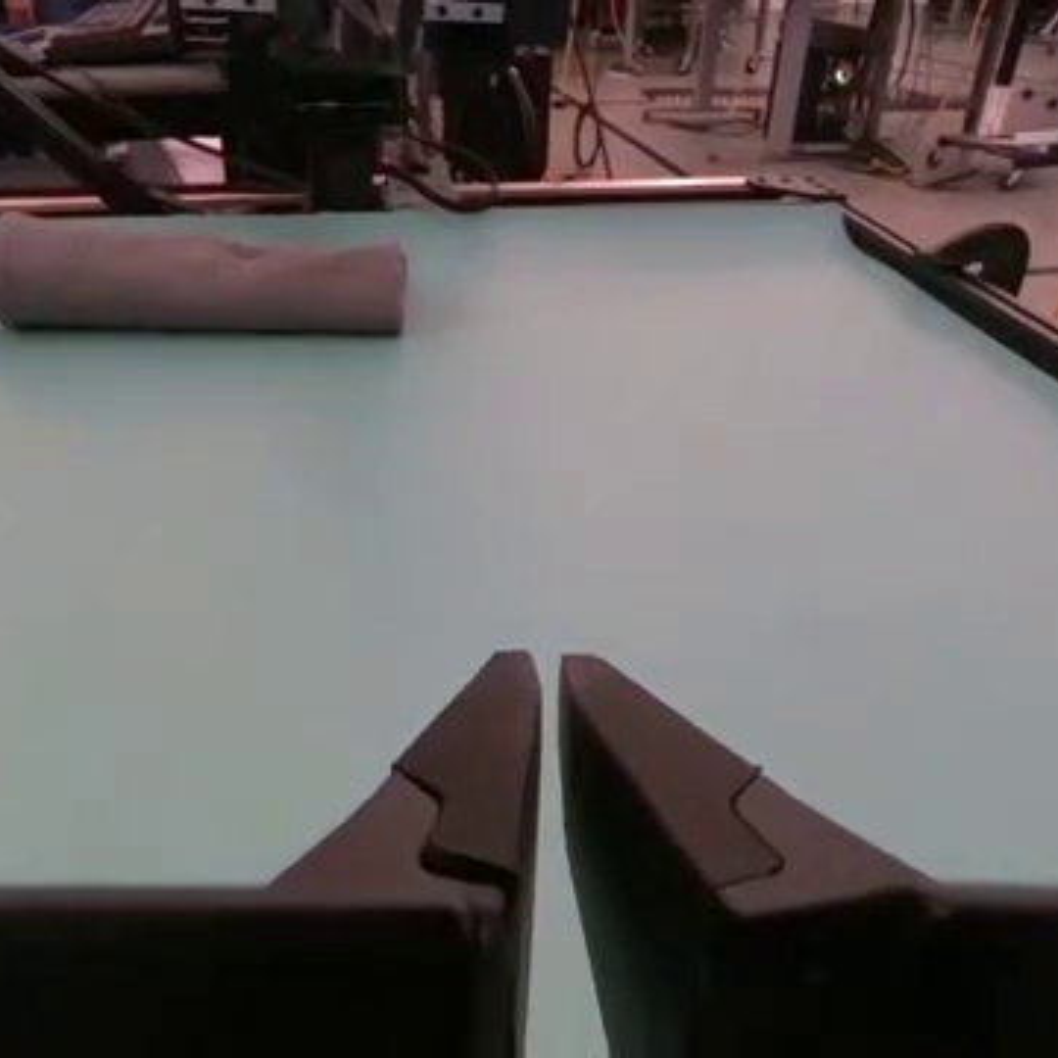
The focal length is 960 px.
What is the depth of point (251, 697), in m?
0.302
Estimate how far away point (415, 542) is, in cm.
37.5
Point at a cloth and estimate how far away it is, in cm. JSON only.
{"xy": [63, 274], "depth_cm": 56.0}
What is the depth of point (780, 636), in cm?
32.6
